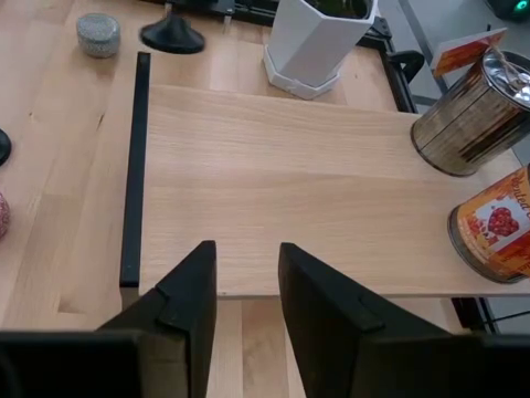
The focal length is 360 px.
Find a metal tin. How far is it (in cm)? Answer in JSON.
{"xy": [508, 95], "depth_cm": 28.8}
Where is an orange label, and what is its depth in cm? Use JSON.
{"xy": [510, 230], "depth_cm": 25.7}
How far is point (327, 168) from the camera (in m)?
0.318
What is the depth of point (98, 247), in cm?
38.7
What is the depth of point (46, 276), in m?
0.360
